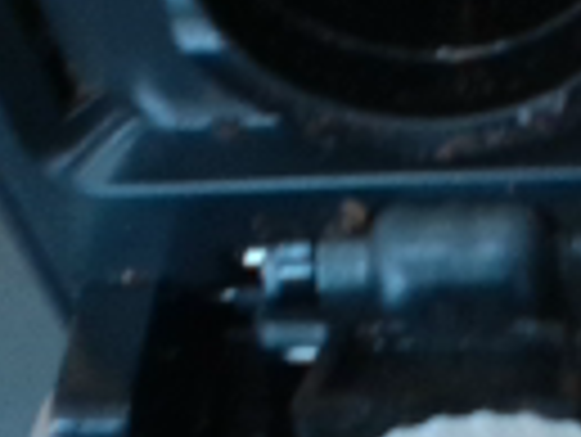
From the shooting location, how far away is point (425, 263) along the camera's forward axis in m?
0.169

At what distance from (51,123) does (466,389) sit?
6.0 cm

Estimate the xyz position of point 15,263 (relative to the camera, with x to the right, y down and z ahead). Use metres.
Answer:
(-0.115, 0.019, 0.582)

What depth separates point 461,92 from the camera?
0.523ft

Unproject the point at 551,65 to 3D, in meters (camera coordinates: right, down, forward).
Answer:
(0.029, -0.017, 0.154)

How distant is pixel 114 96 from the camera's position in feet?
0.571

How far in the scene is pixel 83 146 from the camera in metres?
0.174

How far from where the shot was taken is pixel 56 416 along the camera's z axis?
0.590ft

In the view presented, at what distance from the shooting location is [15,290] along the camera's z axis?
571 millimetres

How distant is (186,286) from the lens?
0.189 m

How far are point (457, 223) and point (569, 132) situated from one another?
0.017 metres

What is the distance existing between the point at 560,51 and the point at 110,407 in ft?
0.240

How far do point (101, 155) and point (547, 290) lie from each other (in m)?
0.058

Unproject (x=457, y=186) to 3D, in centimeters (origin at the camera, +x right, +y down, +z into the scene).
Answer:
(2.0, -0.4, 16.6)

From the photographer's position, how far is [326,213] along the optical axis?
174 mm

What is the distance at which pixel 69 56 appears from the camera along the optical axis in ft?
0.556

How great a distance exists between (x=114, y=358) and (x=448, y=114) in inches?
2.24
